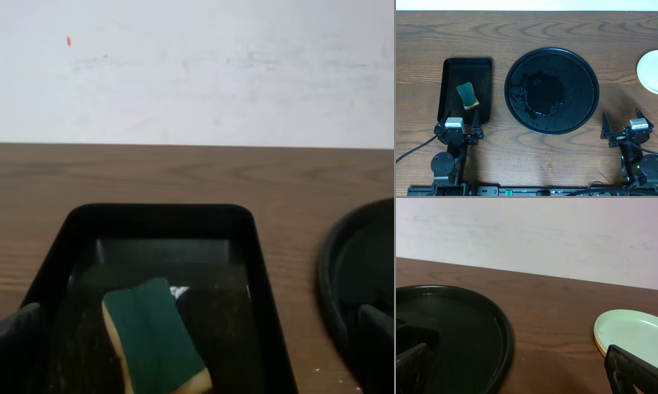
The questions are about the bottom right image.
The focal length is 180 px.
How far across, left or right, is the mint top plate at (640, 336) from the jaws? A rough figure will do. Just about 26 cm to the right.
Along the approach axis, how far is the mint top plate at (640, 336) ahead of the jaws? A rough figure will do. 23 cm.
